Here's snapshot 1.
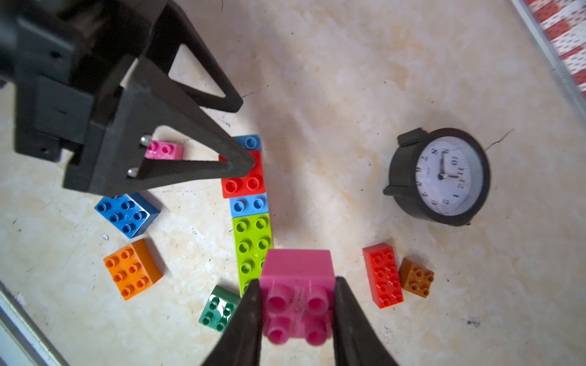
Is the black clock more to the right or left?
right

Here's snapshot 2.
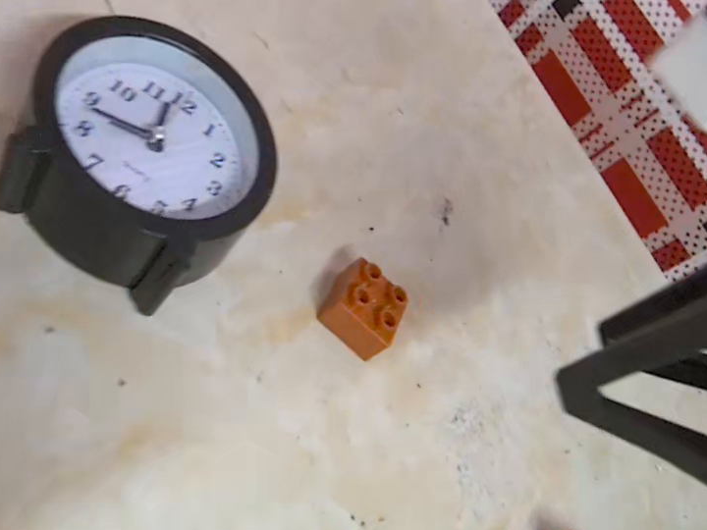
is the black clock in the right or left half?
left

